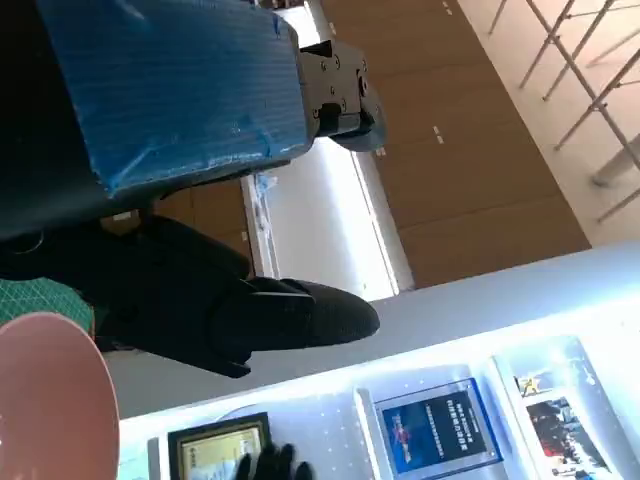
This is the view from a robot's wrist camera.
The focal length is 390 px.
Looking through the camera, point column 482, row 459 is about 42 in away.
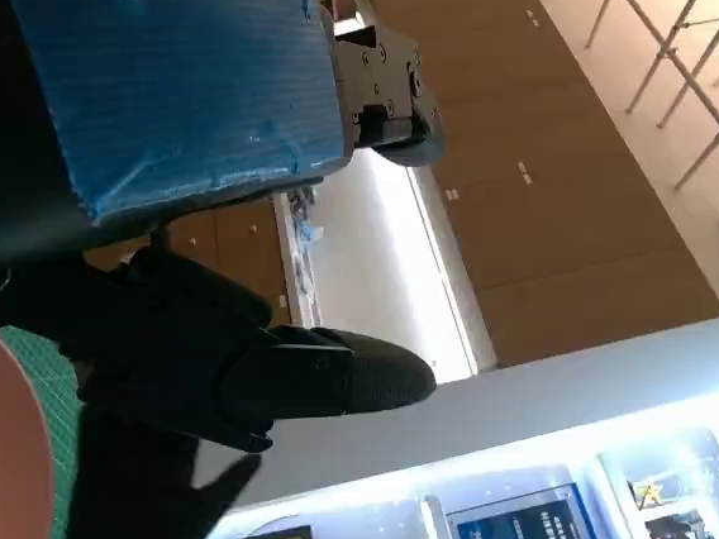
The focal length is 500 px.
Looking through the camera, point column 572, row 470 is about 45 in away.
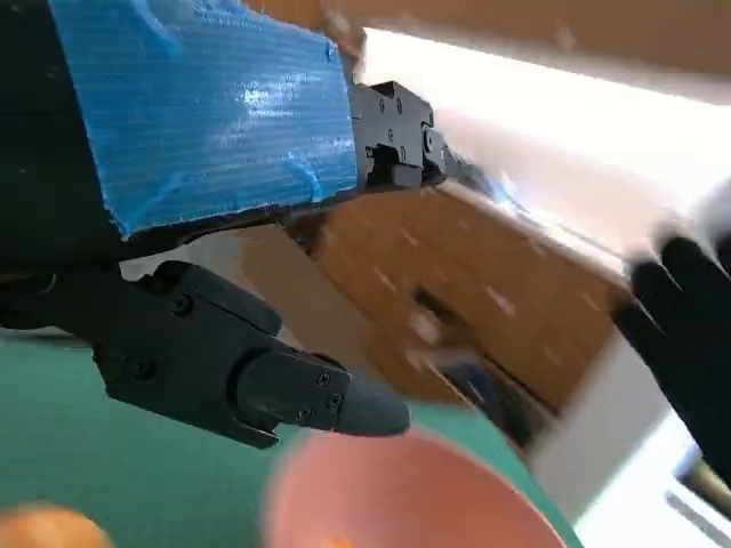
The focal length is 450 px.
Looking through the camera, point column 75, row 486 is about 11 in away.
